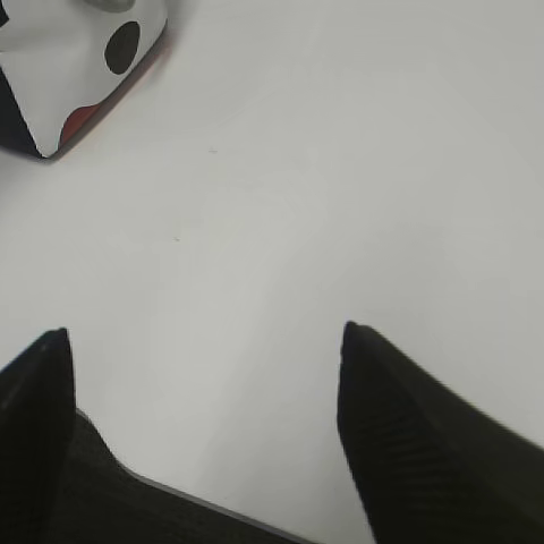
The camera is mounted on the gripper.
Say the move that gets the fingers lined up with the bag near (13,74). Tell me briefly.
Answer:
Move 13.4 centimeters to the left and 2.2 centimeters up.
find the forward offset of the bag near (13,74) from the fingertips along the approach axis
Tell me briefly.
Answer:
Close to 33.0 centimeters.
